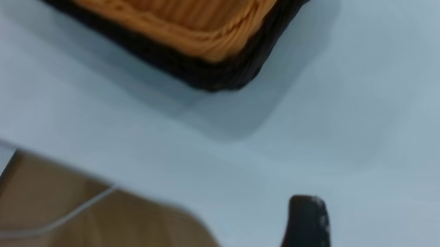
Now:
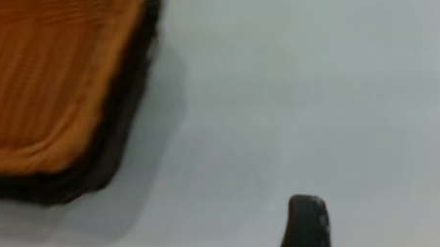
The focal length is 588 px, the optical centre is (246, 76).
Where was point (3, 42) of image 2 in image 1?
out of view
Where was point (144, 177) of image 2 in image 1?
[274, 92]
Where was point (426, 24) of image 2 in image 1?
out of view
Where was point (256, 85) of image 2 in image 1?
[403, 41]
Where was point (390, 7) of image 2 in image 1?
out of view
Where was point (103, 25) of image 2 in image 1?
out of view
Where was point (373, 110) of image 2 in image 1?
out of view
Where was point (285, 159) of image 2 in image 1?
[410, 120]
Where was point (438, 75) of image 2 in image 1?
out of view
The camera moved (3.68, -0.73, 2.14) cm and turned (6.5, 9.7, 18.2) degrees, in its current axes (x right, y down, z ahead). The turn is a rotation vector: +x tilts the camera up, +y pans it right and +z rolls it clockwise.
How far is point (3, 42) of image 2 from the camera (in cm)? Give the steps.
Match in image 1: out of view, so can't triangulate
Estimated depth ≈ 52.0 cm
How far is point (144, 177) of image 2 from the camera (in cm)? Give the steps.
Match in image 1: (274, 92)
Lens distortion: small
With the camera's turn undone = (274, 92) rotated by (-6.5, -9.7, -18.2) degrees = (190, 165)
Disparity in x = 190 − 144 = 46 px
Pixels from centre = 190 − 246 = -56 px
Depth = (focal length × move right − pixels from centre × move ahead) / disparity = (588 × 3.68 − (-56) × 2.14) / 46 = (2163.84 − (-119.84)) / 46 = 2283.68 / 46 = 49.6 cm
